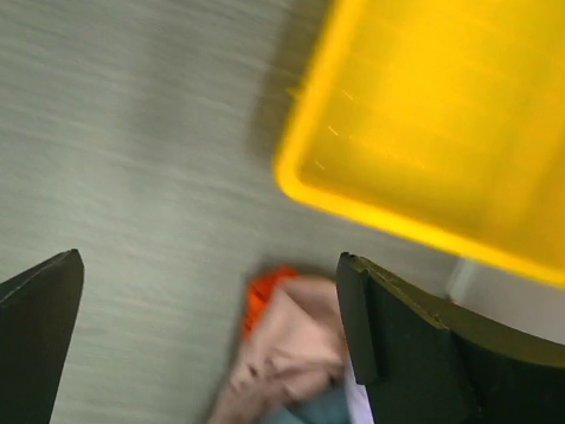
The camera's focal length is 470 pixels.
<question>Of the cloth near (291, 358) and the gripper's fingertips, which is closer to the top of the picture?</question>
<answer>the gripper's fingertips</answer>
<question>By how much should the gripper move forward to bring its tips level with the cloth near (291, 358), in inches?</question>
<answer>2 in</answer>
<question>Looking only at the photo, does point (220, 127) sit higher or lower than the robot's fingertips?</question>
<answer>higher</answer>
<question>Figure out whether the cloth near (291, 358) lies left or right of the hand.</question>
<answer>right</answer>
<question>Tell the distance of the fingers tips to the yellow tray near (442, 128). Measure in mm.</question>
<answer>282 mm</answer>
